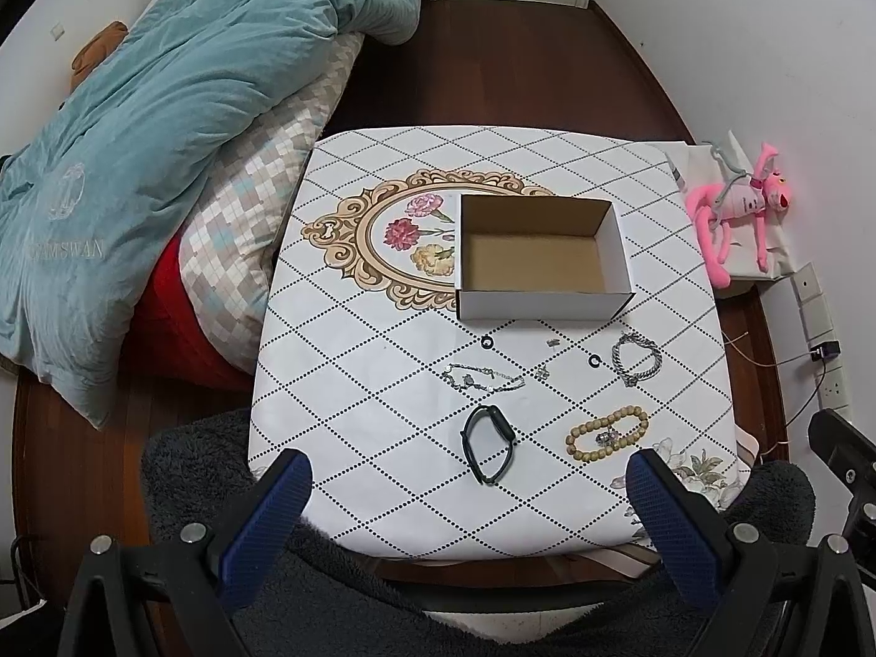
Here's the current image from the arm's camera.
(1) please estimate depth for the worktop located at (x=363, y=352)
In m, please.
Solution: 0.401 m
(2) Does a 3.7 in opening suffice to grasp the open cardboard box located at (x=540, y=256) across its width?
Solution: Nope
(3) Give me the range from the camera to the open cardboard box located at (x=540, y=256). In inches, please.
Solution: 17.3 in
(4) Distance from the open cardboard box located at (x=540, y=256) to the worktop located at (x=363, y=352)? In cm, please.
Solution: 23.2 cm
